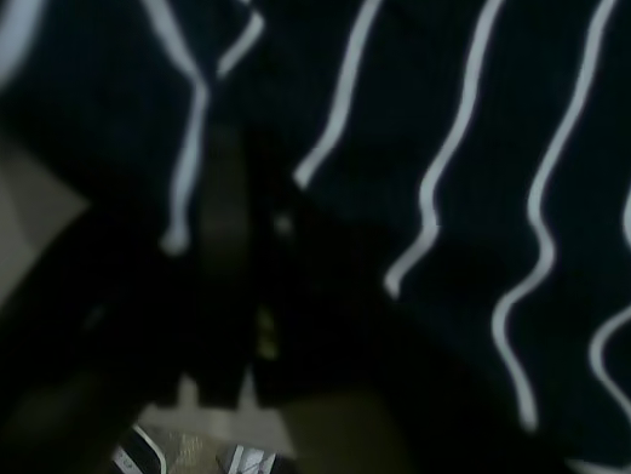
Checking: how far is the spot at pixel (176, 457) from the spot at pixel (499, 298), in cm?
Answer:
roughly 77.8 cm
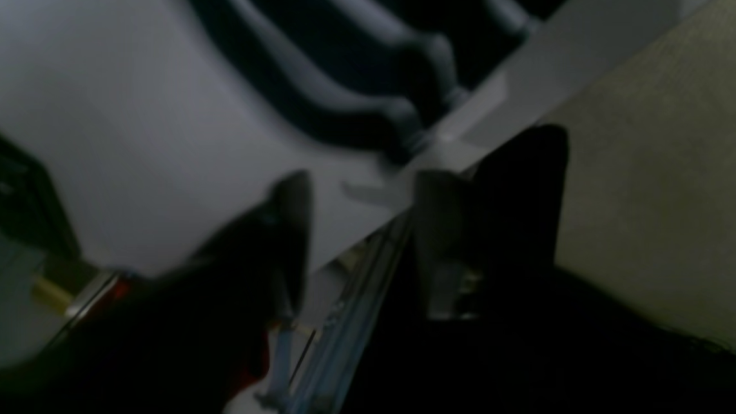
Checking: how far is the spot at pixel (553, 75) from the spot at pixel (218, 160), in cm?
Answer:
roughly 20.0 cm
